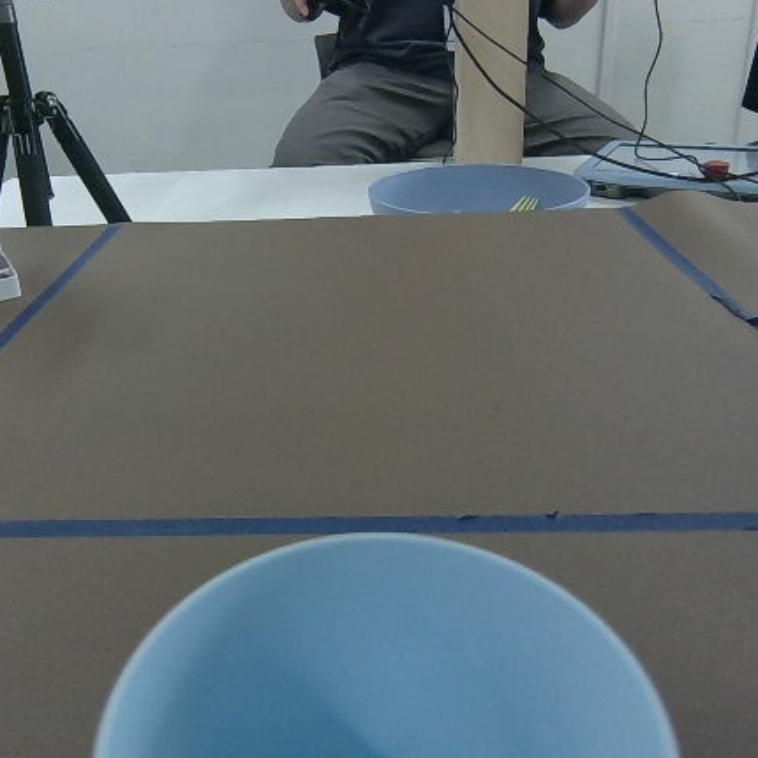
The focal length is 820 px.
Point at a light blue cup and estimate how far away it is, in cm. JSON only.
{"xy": [348, 644], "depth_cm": 15.4}
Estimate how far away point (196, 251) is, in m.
0.59
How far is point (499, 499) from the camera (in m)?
0.30
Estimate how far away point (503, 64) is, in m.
1.15
